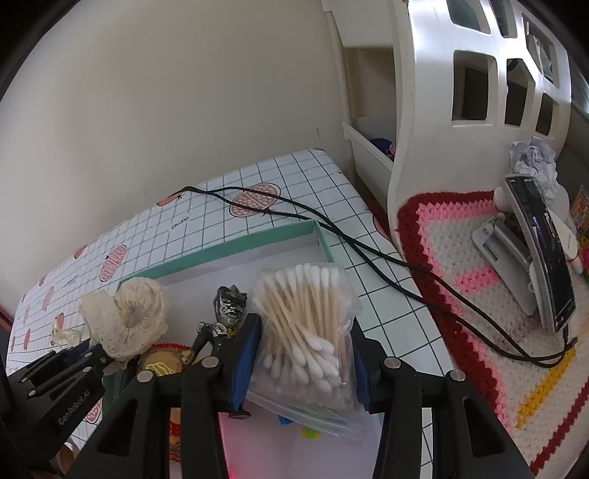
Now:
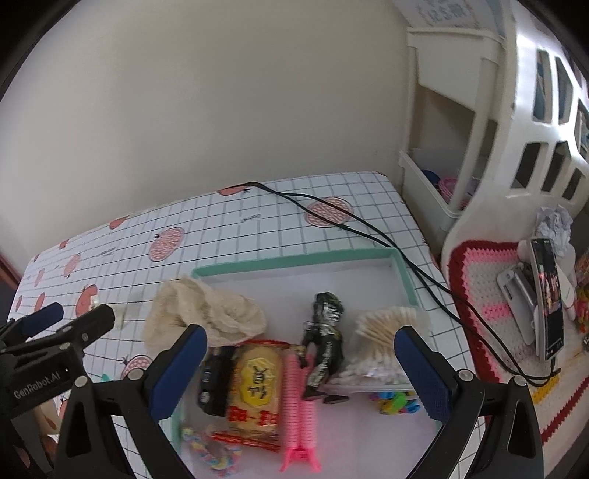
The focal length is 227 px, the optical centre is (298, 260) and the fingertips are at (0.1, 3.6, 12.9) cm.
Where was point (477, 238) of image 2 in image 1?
[432, 190]
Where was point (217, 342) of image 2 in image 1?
[119, 352]
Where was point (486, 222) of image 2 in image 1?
[434, 167]
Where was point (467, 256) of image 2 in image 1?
[421, 214]
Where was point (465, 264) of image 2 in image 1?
[422, 225]
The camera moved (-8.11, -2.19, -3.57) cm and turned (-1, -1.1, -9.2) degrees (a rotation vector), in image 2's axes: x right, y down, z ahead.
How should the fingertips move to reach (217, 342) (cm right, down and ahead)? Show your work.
In image 1: (119, 352)
Lens distortion: too large to triangulate
Depth ≈ 17.0 cm
Right of the camera ≈ -6.7 cm
Down from the camera ≈ 6.8 cm
Offset = (right, down, depth) - fingertips = (-6.7, 6.8, 17.0) - (0.1, 3.6, 12.9) = (-6.8, 3.2, 4.1) cm
Between the fingers? no
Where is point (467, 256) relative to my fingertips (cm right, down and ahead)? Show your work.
In image 1: (421, 214)
Lens distortion: too large to triangulate
Depth ≈ 22.3 cm
Right of the camera ≈ 20.8 cm
Down from the camera ≈ -0.5 cm
Offset = (right, down, depth) - fingertips = (20.8, -0.5, 22.3) - (0.1, 3.6, 12.9) = (20.7, -4.1, 9.4) cm
Between the fingers? no
